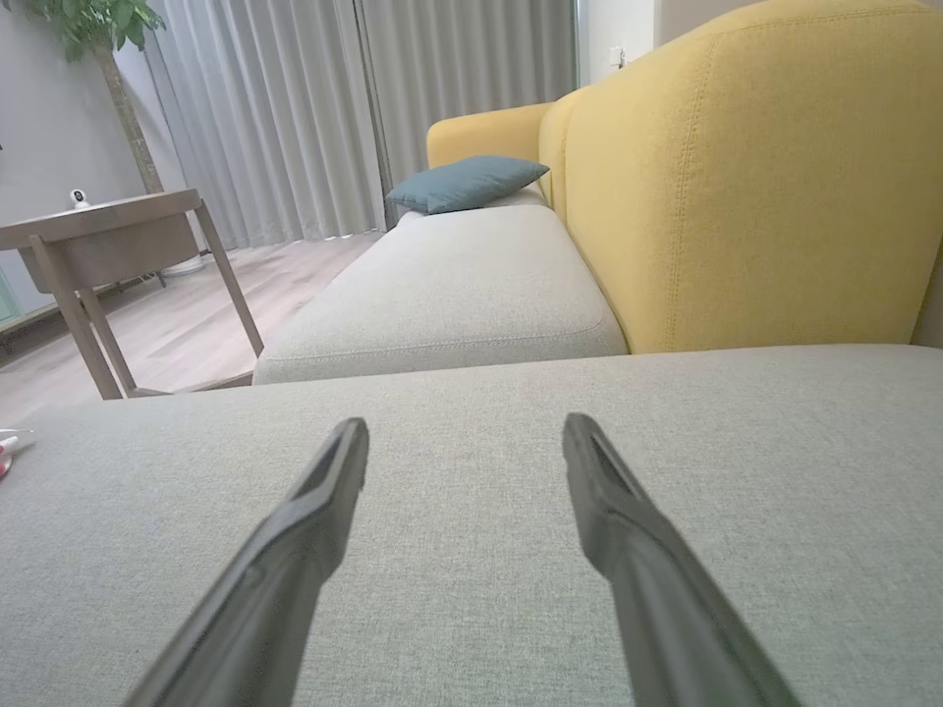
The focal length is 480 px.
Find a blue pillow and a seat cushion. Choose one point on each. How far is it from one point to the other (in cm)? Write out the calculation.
Blue pillow: at (455, 188), depth ≈ 166.3 cm
Seat cushion: at (469, 293), depth ≈ 75.6 cm
Difference in the image plane ≈ 55.1 cm
Depth difference = 166.3 - 75.6 = 90.7 cm
Distance = √(difference in the image plane² + depth difference²) = √(55.1² + 90.7²) = 106.1 cm
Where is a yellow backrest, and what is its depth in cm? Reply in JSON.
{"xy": [756, 175], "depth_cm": 48.4}
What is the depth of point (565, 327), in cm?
66.8
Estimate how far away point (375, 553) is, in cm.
27.5
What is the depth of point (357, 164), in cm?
362.0
